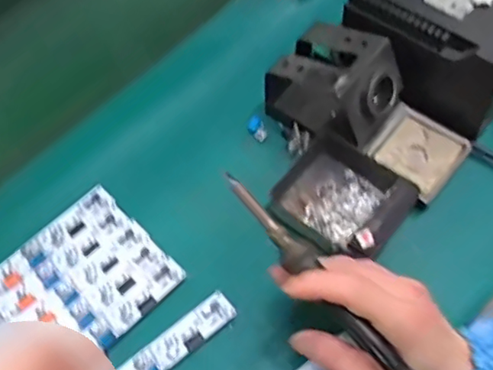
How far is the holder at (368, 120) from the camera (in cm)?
44.6
